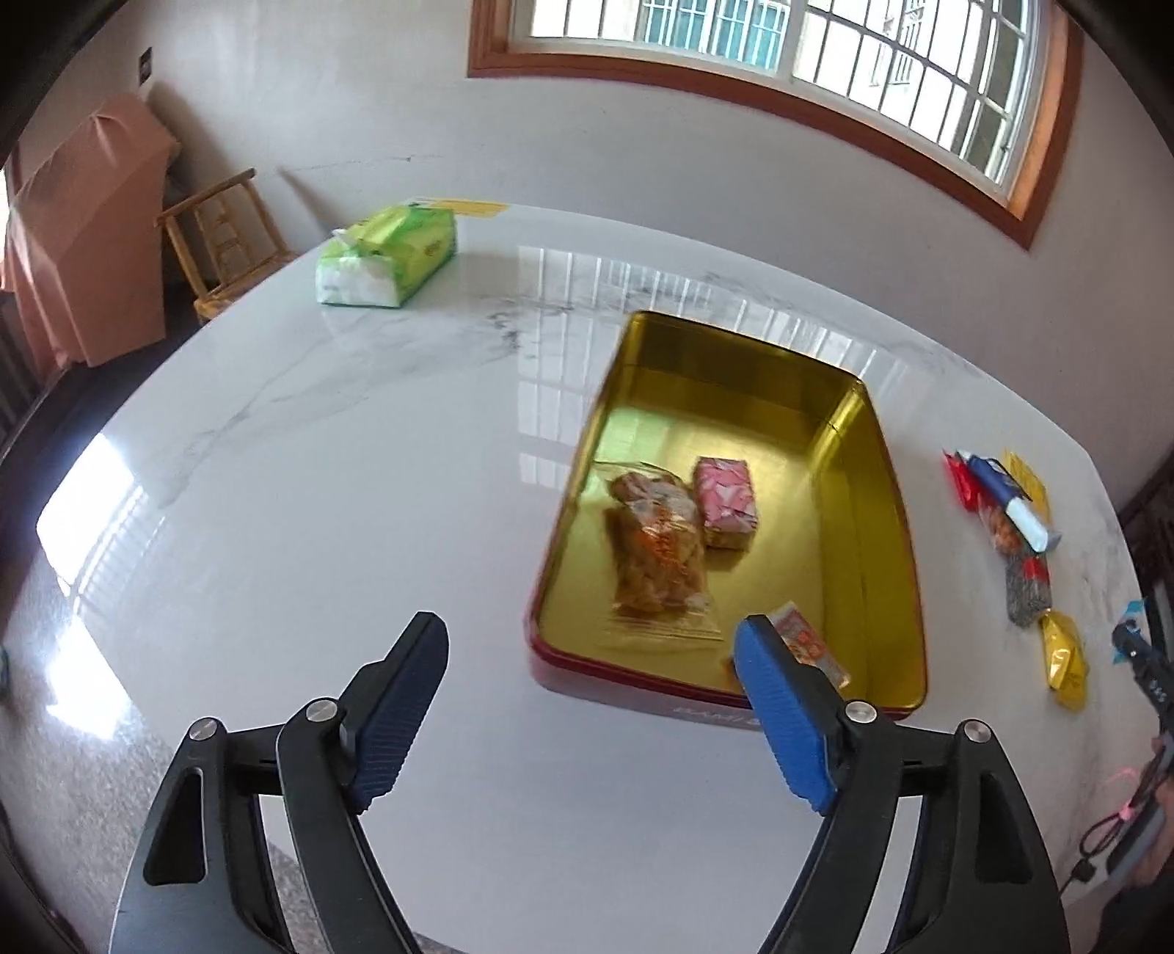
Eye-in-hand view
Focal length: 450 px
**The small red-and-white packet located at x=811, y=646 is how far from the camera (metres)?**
0.179 metres from the camera.

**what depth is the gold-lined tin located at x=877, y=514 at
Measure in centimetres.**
Estimated at 22.8 centimetres.

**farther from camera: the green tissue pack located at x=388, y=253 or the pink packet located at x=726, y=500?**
Farther: the green tissue pack

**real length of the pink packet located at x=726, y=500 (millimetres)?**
I'd guess 50 millimetres.

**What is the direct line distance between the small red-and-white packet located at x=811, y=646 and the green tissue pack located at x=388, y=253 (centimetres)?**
Just about 42.0 centimetres.

